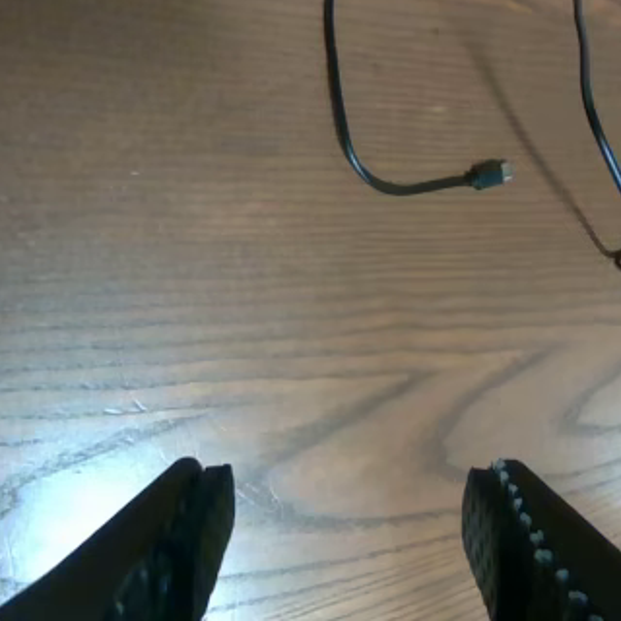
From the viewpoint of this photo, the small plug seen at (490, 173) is 32 cm away.
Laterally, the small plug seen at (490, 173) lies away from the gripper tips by 7 cm to the right.
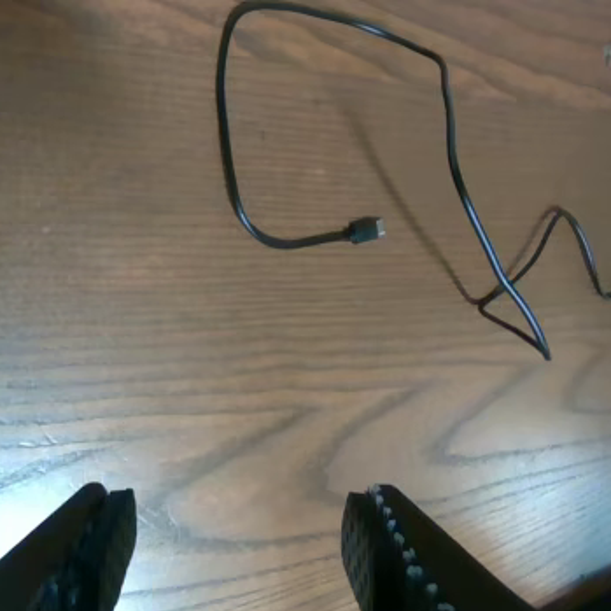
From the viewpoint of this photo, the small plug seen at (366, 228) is 32 cm away.
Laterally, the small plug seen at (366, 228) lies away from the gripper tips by 7 cm to the right.
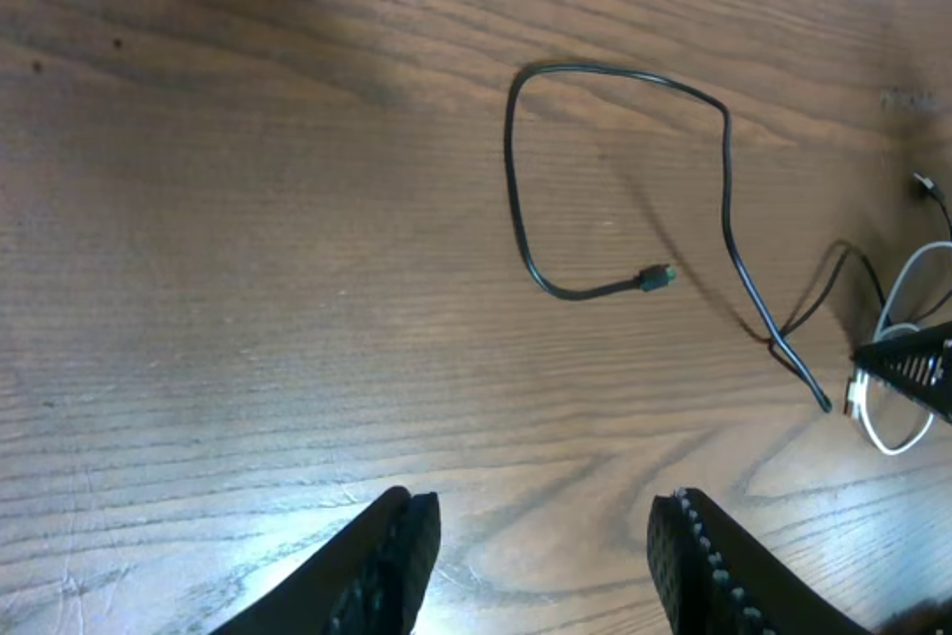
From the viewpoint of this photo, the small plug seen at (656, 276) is 33 cm away.
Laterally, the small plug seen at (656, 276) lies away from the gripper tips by 6 cm to the right.
